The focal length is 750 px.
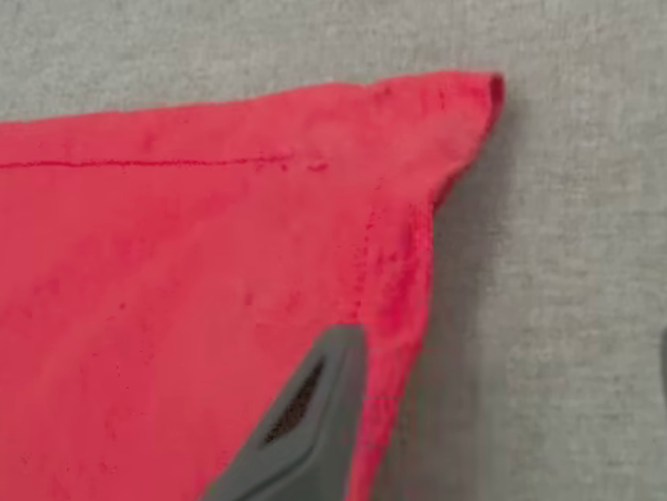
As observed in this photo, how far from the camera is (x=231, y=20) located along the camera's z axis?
206 millimetres

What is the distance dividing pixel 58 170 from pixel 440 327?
0.372 feet

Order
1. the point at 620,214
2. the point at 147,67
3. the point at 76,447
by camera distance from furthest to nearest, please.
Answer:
the point at 147,67 > the point at 76,447 > the point at 620,214

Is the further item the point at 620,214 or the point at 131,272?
the point at 131,272

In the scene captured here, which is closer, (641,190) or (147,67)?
(641,190)

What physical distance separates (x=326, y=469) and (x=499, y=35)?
0.370 feet

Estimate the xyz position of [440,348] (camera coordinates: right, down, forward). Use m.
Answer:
(0.020, 0.018, 0.140)

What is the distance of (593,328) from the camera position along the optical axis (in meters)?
0.127

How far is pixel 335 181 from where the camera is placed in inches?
6.45

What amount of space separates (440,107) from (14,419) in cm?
11.6

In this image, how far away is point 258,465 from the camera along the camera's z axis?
84 millimetres

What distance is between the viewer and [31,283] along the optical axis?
7.65 inches

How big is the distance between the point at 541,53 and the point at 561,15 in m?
0.010

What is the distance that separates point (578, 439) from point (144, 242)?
0.108 metres

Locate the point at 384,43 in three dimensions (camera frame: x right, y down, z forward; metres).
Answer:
(0.012, -0.048, 0.178)

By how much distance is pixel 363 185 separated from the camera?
16.0 cm

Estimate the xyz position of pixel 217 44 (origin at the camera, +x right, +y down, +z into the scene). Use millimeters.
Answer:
(-28, -52, 204)

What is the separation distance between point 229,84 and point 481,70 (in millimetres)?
66

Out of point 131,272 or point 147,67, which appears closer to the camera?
point 131,272

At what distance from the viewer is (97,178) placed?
0.648ft

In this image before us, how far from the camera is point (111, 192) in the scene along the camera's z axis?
0.193 m

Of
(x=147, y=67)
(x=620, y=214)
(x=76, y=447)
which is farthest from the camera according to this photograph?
(x=147, y=67)

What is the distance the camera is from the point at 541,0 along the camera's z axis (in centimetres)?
16.3
